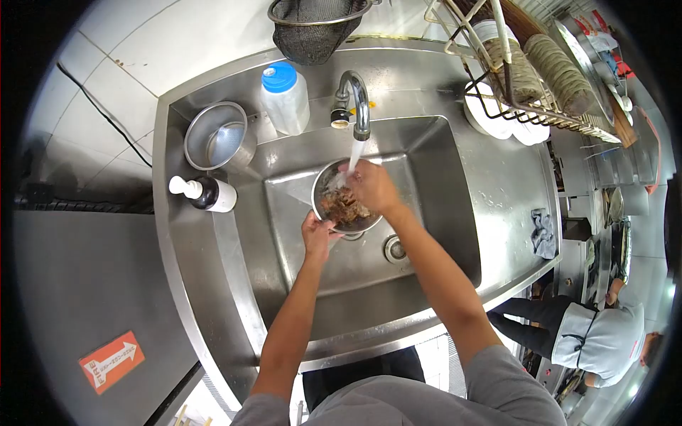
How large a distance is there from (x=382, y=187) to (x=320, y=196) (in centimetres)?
22.3

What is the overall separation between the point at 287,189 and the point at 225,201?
0.425 m

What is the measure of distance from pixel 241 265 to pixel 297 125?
13.60 inches

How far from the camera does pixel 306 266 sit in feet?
1.555

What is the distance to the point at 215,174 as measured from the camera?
44.9 cm

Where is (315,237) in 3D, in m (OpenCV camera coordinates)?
(-0.073, 0.022, 0.493)

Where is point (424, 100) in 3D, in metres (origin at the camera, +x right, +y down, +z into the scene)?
(0.212, -0.352, 0.504)

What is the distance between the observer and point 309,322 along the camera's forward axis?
1.366 feet

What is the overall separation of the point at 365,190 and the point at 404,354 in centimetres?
49.4

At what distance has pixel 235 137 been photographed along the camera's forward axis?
0.422 metres

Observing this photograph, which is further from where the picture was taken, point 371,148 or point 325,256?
point 371,148

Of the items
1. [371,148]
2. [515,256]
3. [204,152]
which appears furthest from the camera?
[371,148]

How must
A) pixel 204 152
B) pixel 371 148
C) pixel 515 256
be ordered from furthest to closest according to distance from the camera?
pixel 371 148 > pixel 515 256 > pixel 204 152

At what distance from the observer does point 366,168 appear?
0.399 metres

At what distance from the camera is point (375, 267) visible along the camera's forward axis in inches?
33.53

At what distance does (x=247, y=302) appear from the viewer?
47.3 cm

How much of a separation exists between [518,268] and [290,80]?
808 mm

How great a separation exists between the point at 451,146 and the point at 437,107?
12.3cm

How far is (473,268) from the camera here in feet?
1.876

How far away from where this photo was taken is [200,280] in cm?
35.4

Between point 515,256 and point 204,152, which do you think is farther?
point 515,256

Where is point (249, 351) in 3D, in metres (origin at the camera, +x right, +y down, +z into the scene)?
(-0.249, 0.313, 0.448)
